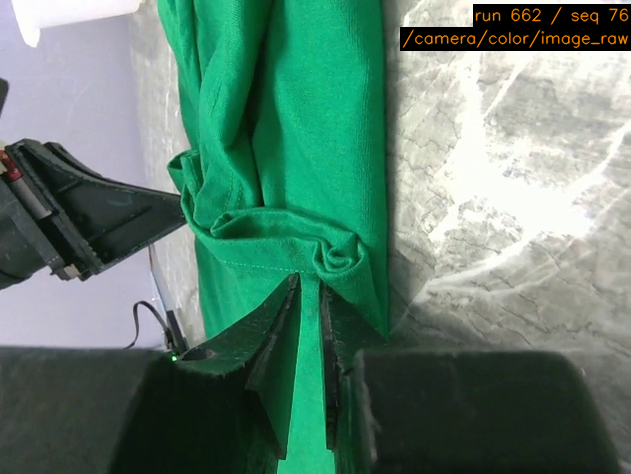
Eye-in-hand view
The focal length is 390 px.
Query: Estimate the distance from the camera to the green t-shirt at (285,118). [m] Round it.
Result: About 0.15 meters
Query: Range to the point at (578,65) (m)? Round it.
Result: About 0.07 meters
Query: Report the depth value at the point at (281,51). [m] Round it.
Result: About 0.14 meters
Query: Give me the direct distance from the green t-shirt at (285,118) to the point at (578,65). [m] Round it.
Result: About 0.10 meters
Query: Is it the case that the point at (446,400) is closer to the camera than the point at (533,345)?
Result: Yes
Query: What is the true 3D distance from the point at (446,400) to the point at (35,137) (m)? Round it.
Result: About 0.73 meters
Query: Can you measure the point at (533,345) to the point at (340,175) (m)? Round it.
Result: About 0.07 meters
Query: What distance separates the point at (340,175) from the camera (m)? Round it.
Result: About 0.12 meters
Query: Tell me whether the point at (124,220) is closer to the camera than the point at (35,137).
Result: Yes
